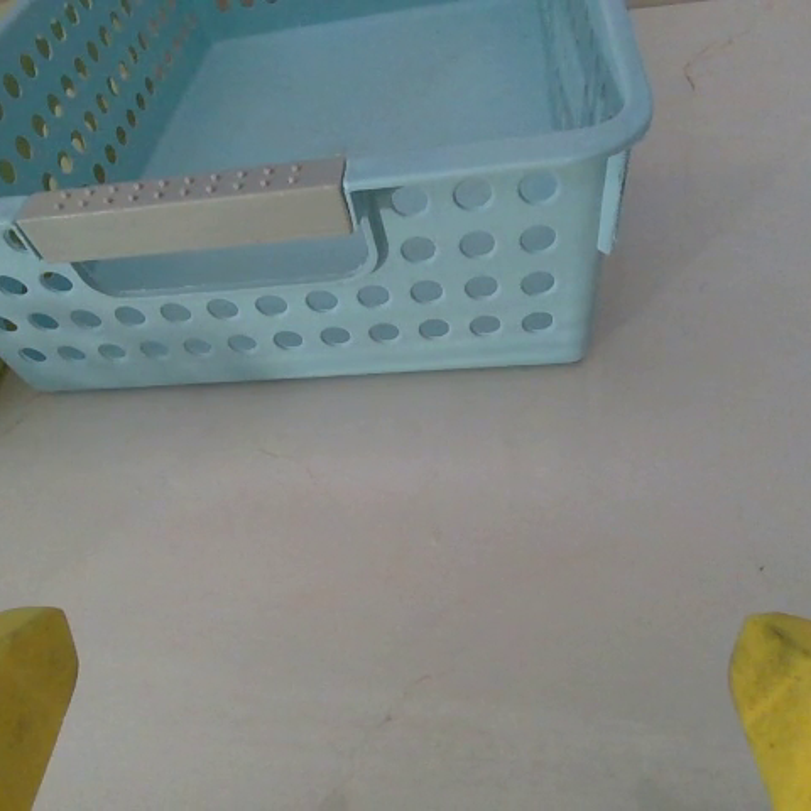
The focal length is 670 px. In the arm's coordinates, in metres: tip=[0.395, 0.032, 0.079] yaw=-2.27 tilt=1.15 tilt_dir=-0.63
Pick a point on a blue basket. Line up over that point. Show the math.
Blue basket: at (499, 289)
Spot straight below the gripper: (449, 748)
Error right in the image: about 0.022 m
Error up in the image: about 0.097 m
Image right, in the arm's axes = (cos(yaw), sin(yaw)) = (cos(-2.27), sin(-2.27)) = (-0.644, -0.765)
Image up, in the arm's axes = (-sin(yaw), cos(yaw)) = (0.765, -0.644)
Move = error right * image right + error up * image up = 0.022 * (-0.644, -0.765) + 0.097 * (0.765, -0.644) = (0.060, -0.079) m
Goal = tip + move = (0.395, 0.032) + (0.060, -0.079) = (0.455, -0.047) m
Length of the move = sqrt(0.060^2 + (-0.079)^2) = 0.099 m
Lined up before moving (within 0.02 m)? 0.099 >= 0.02, so no
